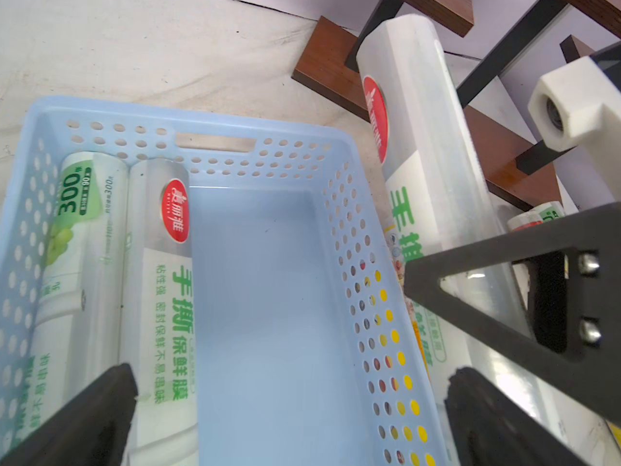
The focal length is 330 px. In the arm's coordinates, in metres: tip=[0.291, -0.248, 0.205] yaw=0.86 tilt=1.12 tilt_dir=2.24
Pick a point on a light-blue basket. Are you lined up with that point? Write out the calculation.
Light-blue basket: pixel (318, 415)
Going straight down, the gripper lands at: (205, 420)
Gap right in the image ≈ 0.089 m
Gap up in the image ≈ 0.004 m
Image right, in the arm's axes = (cos(yaw), sin(yaw)) = (cos(0.86), sin(0.86)) = (0.652, 0.758)
Image up, in the arm's axes = (-sin(yaw), cos(yaw)) = (-0.758, 0.652)
Move = gap right × image right + gap up × image up = 0.089 × (0.652, 0.758) + 0.004 × (-0.758, 0.652) = (0.055, 0.070) m
Target = tip + move = (0.291, -0.248) + (0.055, 0.070) = (0.346, -0.178) m
Length of the move = √(0.055² + 0.070²) = 0.089 m
Lined up (within 0.02 m)? 0.089 ≥ 0.02, so no
